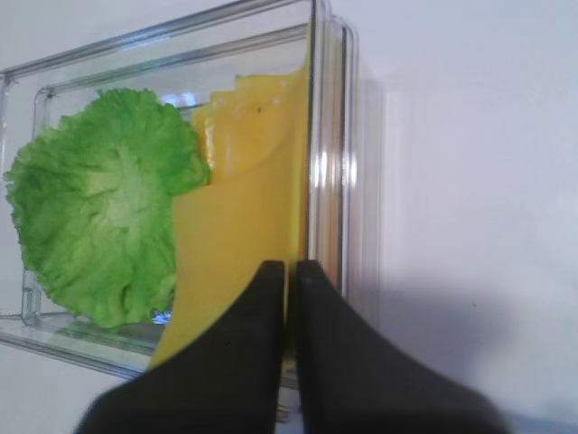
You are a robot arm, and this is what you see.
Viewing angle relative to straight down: 31 deg
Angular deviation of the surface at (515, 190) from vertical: 90 deg
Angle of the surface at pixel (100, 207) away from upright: 79 deg
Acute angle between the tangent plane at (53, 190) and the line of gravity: 38 deg
